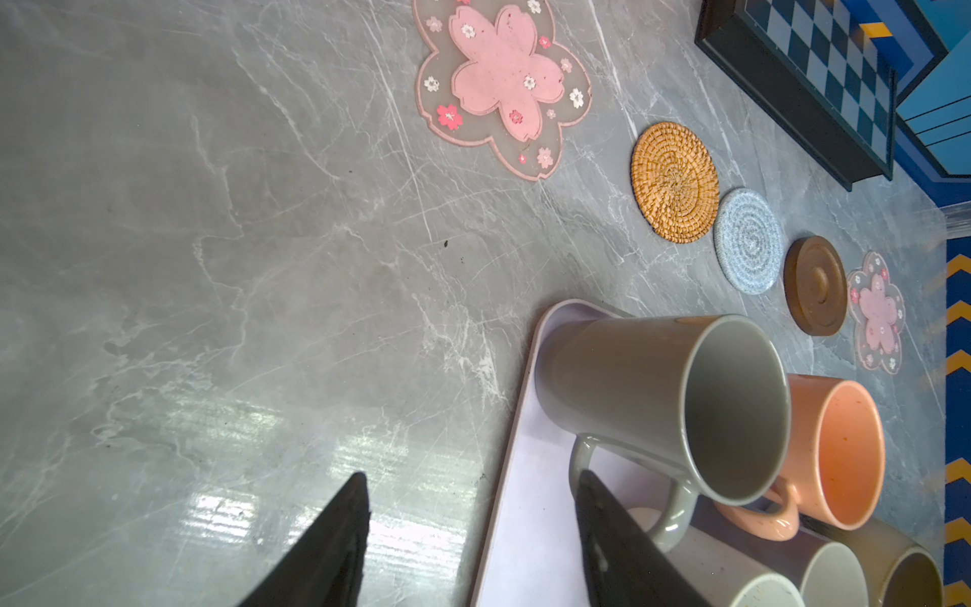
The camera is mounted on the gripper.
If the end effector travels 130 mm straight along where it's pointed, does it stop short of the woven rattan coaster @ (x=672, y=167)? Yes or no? Yes.
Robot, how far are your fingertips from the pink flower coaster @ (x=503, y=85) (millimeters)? 261 mm.
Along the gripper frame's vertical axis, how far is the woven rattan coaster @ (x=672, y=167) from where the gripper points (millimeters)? Up 47 mm.
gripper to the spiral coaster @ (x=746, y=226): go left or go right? Right.
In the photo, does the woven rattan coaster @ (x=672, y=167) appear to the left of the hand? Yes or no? No.
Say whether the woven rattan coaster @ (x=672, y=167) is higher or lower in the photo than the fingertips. Higher.
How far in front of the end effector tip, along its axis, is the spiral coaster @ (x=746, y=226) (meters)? 0.284 m.
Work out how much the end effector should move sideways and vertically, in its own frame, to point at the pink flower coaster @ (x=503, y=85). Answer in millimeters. Right 27 mm, then up 107 mm.
